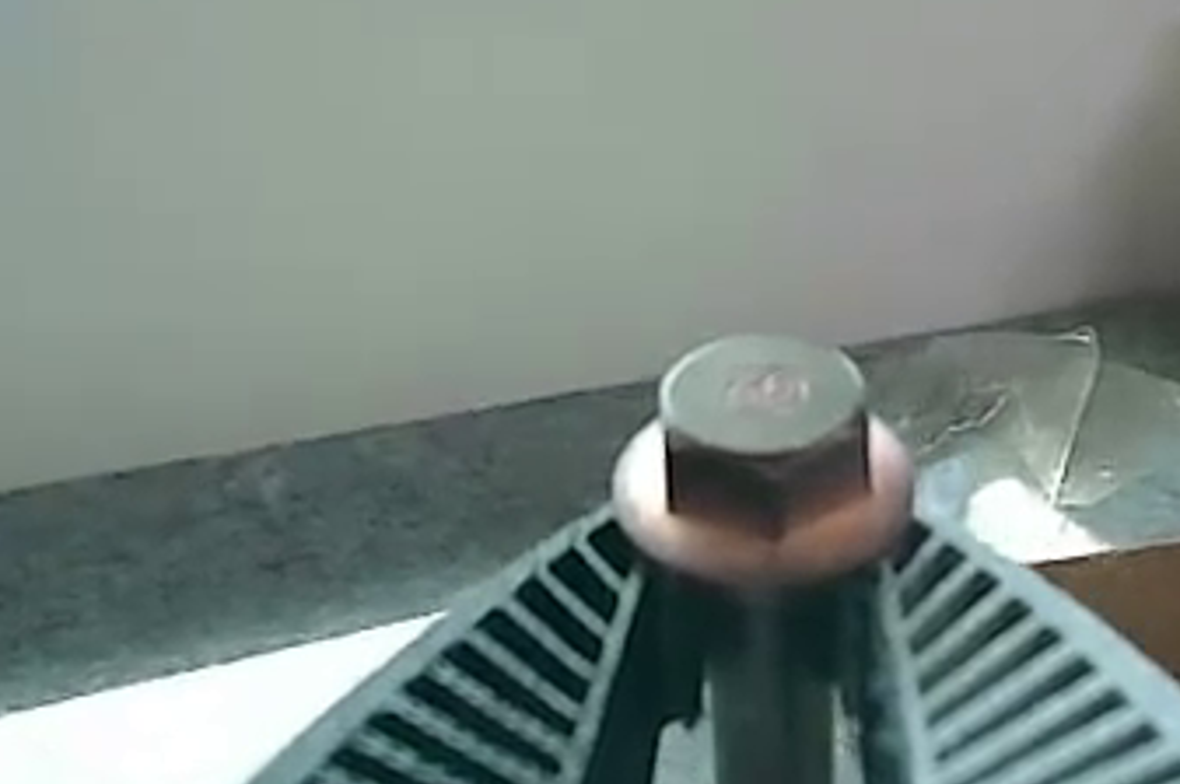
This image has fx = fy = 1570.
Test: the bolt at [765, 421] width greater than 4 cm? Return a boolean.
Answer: false
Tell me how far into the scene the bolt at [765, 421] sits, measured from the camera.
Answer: about 12.4 cm
